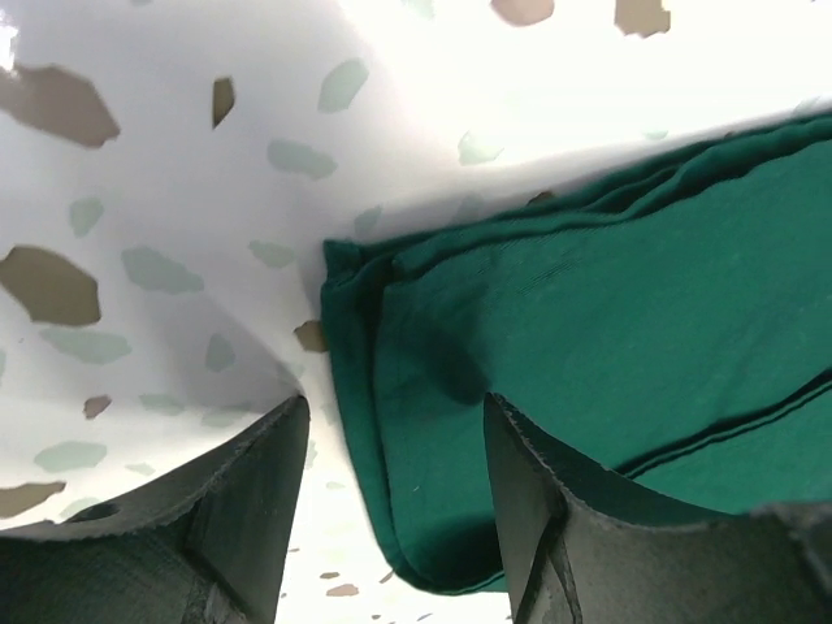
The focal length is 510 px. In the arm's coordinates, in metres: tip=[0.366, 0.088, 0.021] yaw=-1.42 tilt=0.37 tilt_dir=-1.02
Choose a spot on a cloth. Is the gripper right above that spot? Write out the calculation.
Cloth: at (648, 308)
Going straight down, the gripper lands at: (394, 394)
Offset right in the image ≈ 0.090 m
Offset up in the image ≈ 0.009 m
Image right, in the arm's axes = (cos(yaw), sin(yaw)) = (cos(-1.42), sin(-1.42)) = (0.150, -0.989)
Image up, in the arm's axes = (-sin(yaw), cos(yaw)) = (0.989, 0.150)
Move = offset right × image right + offset up × image up = 0.090 × (0.150, -0.989) + 0.009 × (0.989, 0.150) = (0.022, -0.088) m
Target = tip + move = (0.366, 0.088) + (0.022, -0.088) = (0.388, 0.000) m
Distance to move = √(0.022² + (-0.088)²) = 0.091 m
Lined up (within 0.02 m)? 0.091 ≥ 0.02, so no
